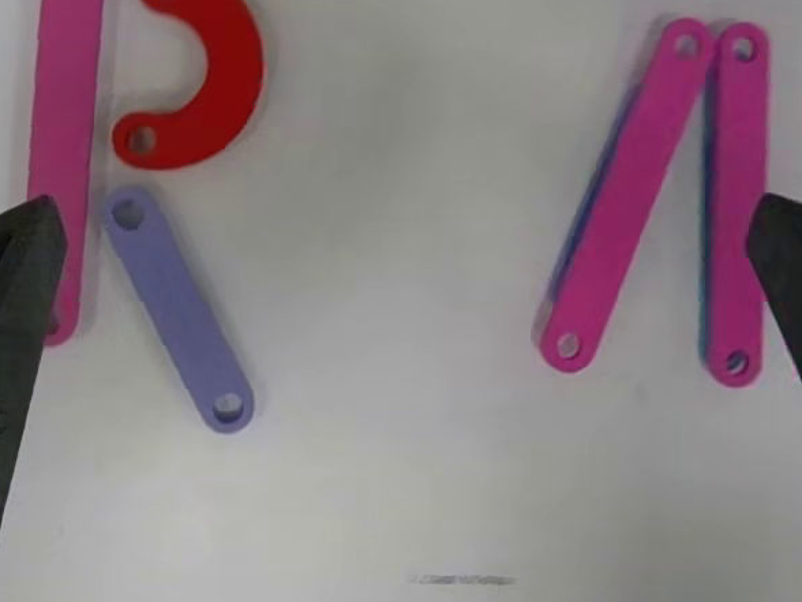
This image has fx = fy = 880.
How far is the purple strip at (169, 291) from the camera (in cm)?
28.9
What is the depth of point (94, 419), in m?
0.288
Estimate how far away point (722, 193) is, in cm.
31.4
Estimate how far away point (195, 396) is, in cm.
29.0
